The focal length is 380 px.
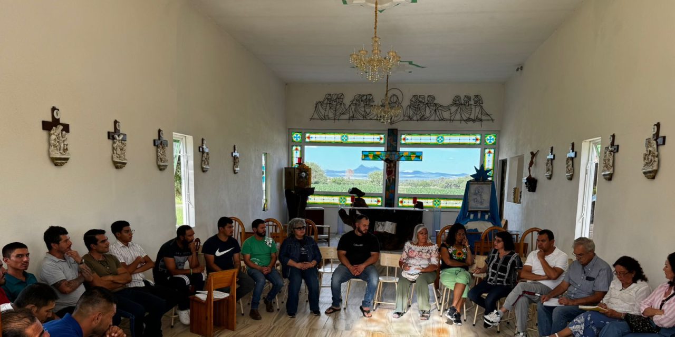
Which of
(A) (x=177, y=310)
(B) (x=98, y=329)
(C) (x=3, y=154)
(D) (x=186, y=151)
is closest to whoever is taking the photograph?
(B) (x=98, y=329)

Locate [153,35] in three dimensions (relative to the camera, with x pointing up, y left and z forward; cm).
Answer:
(145, 199, 412)

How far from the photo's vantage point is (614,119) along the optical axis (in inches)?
151

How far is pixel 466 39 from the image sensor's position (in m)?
6.21

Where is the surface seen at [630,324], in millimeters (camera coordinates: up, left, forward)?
(-1129, -2126, 2762)

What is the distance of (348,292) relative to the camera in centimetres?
467

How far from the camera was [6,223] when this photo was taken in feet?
8.43

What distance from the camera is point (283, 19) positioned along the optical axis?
553 cm

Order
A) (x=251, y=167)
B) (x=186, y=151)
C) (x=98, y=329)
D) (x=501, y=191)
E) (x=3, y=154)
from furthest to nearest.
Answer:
1. (x=501, y=191)
2. (x=251, y=167)
3. (x=186, y=151)
4. (x=3, y=154)
5. (x=98, y=329)

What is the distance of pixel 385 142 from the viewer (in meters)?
9.90

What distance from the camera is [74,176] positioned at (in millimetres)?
3154

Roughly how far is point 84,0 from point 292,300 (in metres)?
3.40

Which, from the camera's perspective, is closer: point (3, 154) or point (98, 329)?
point (98, 329)

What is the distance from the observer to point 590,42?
4.47 m

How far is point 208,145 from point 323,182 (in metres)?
4.94

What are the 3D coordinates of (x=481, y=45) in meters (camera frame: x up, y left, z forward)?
(2.10, -2.45, 6.48)

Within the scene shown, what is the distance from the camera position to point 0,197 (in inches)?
99.4

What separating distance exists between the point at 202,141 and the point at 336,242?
4194mm

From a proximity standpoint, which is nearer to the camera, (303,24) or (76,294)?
(76,294)

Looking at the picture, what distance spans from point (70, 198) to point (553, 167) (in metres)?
5.88

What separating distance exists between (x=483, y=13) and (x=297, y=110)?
5.74m

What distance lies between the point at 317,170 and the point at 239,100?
13.0 feet

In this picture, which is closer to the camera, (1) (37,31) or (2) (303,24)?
(1) (37,31)
